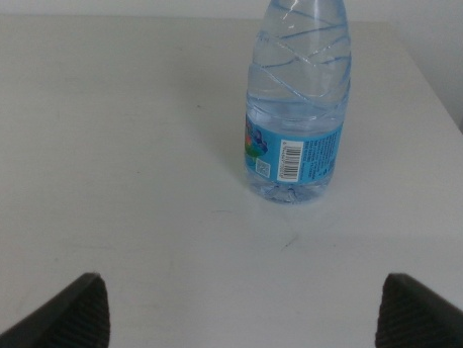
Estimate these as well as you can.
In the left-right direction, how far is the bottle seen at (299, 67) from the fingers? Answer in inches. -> Right: 1.4 inches
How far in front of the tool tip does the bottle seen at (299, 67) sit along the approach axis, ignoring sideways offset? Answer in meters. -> Around 0.158 meters
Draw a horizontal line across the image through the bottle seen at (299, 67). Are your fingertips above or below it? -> Below
